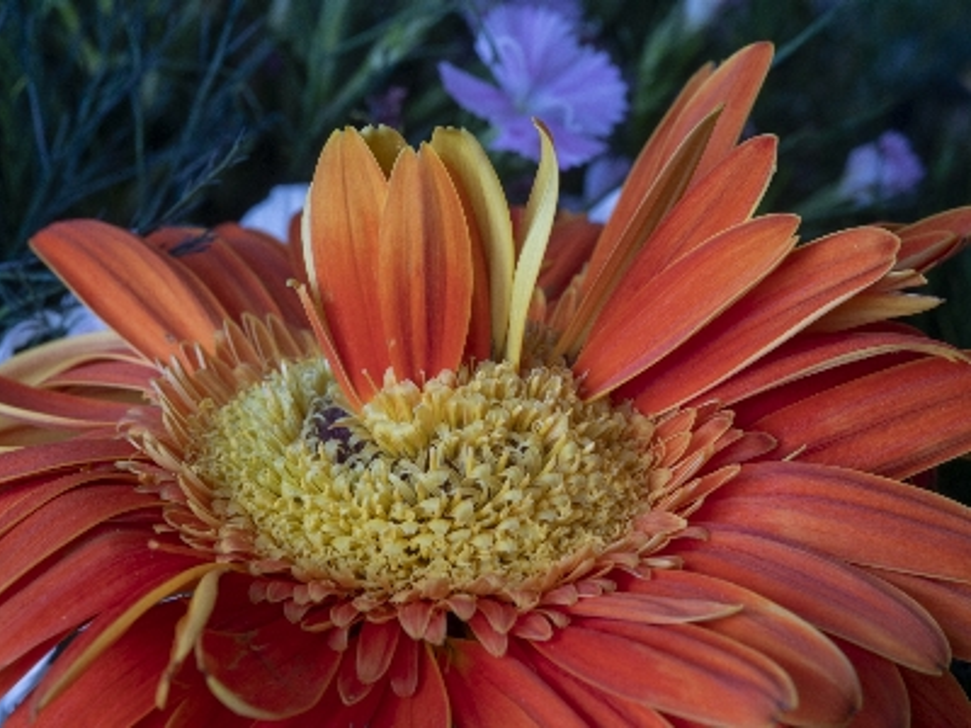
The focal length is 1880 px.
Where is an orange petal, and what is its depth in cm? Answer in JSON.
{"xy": [768, 316], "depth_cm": 14.4}
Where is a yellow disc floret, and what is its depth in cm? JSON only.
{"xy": [428, 476], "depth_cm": 14.4}
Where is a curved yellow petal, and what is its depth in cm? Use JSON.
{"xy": [532, 243], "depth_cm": 14.6}
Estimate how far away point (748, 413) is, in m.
0.149
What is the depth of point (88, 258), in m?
0.164
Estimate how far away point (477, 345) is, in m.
0.155
